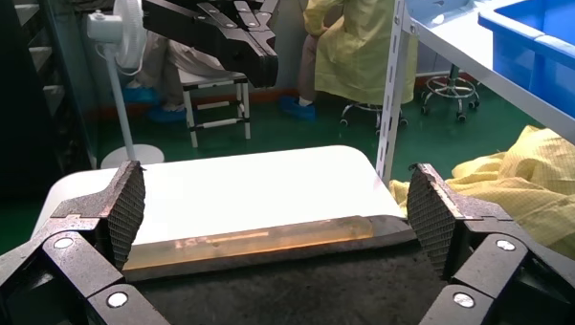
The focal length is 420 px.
> Roughly how far is the point at (77, 134) from the point at (138, 34) in the actual scene?
My estimate is 0.57m.
> Roughly how far is the point at (419, 306) from the point at (563, 20) in the actual scene?
My estimate is 0.35m.
> Roughly how far is the point at (320, 28) from the point at (187, 108) in the actual scene?
My estimate is 0.87m.
